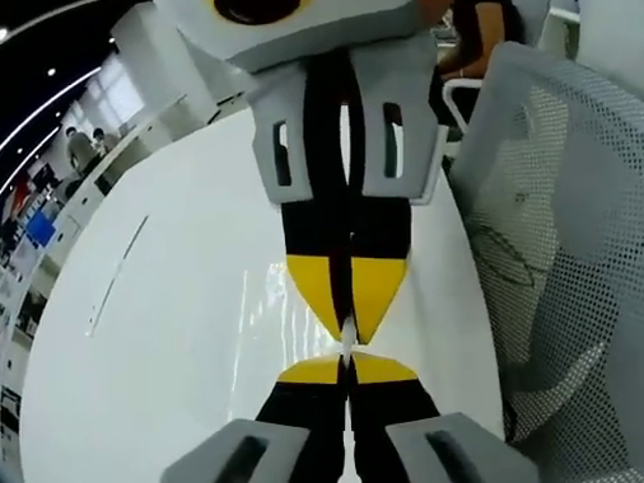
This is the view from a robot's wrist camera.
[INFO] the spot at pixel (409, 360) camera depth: 178 mm.
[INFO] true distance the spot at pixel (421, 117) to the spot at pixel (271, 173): 66 mm.
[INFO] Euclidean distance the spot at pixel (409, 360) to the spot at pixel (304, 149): 162 mm.
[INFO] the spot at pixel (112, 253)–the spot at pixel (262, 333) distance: 508 mm.
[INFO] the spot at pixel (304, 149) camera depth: 103 mm.
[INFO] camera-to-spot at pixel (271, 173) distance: 113 mm.
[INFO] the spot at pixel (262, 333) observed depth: 237 mm.
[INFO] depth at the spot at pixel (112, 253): 489 mm.
